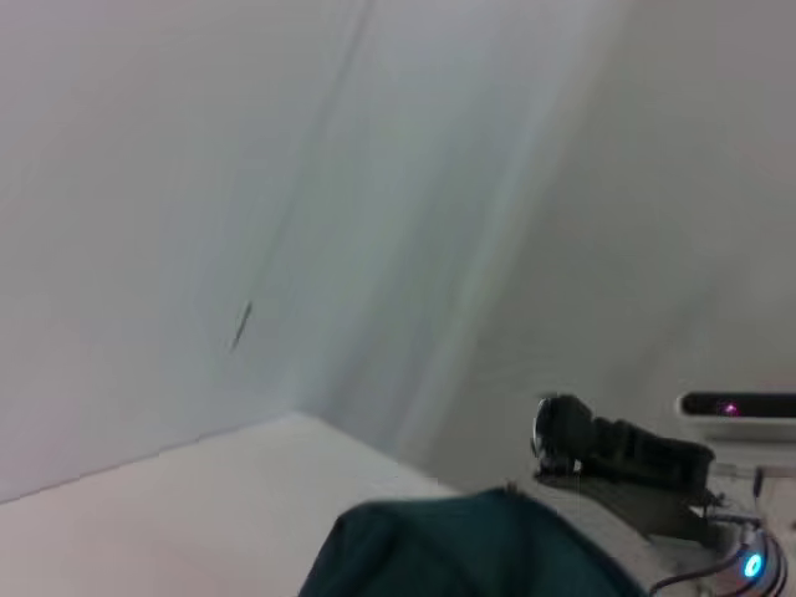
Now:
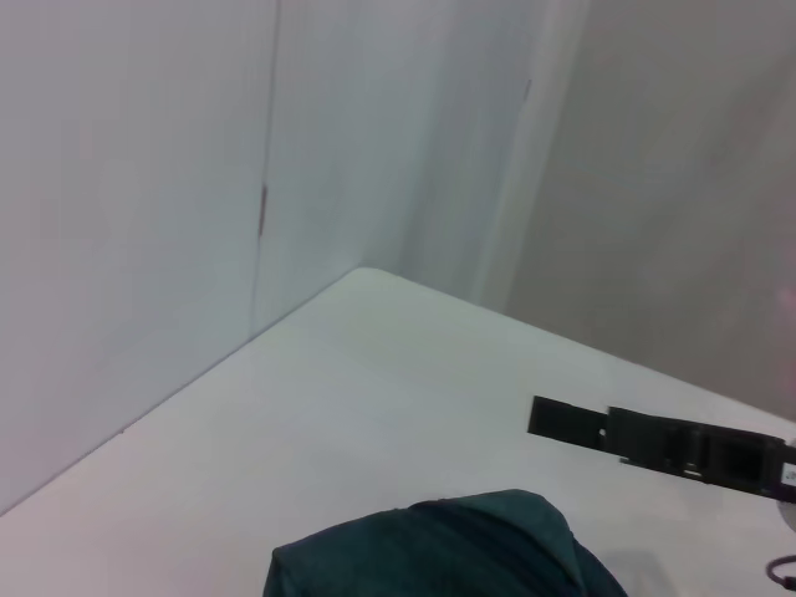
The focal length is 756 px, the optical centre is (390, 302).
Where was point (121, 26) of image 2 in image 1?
[207, 139]
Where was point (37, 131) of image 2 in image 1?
[133, 189]
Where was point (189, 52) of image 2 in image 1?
[241, 176]
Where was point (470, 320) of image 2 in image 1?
[390, 477]
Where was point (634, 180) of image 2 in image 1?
[532, 418]
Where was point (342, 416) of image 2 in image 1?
[275, 517]
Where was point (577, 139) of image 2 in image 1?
[487, 373]
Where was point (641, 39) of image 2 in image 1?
[548, 299]
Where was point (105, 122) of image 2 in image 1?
[174, 202]
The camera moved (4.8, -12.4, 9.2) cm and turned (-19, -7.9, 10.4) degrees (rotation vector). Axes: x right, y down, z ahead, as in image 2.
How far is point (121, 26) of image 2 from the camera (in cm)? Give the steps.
In image 1: (207, 139)
Lens distortion: small
With the camera's turn undone = (207, 139) rotated by (19, 7.9, -10.4) degrees = (245, -112)
Shift in y = -112 - 26 = -138 px
Pixels from centre = -112 - 302 = -414 px
Depth = (focal length × move down - pixels from centre × move ahead) / shift = (756 × (-12.4) - (-414) × 9.2) / (-138) = (-9374.4 - (-3808.8)) / (-138) = -5565.6 / (-138) = 40.3 cm
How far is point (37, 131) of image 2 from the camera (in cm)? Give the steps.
In image 1: (133, 189)
Lens distortion: small
With the camera's turn undone = (133, 189) rotated by (19, 7.9, -10.4) degrees = (185, -35)
Shift in y = -35 - 131 = -166 px
Pixels from centre = -35 - 302 = -337 px
Depth = (focal length × move down - pixels from centre × move ahead) / shift = (756 × (-12.4) - (-337) × 9.2) / (-166) = (-9374.4 - (-3100.4)) / (-166) = -6274 / (-166) = 37.8 cm
